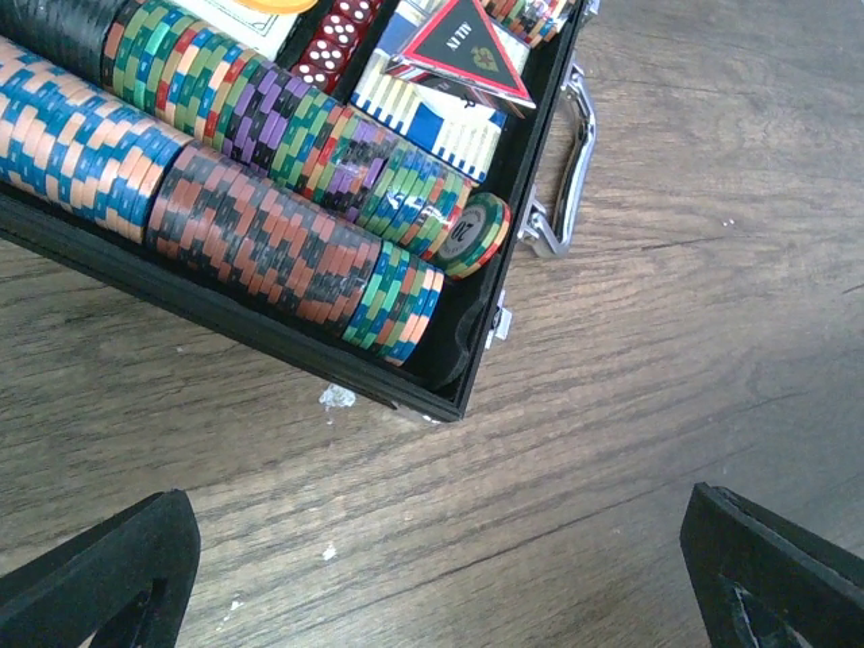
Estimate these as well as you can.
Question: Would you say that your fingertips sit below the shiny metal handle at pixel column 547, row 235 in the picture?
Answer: Yes

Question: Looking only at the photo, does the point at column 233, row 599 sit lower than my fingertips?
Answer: Yes

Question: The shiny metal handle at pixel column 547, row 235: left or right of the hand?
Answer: Right

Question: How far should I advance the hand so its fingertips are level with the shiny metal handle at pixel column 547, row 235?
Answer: 16.9 cm

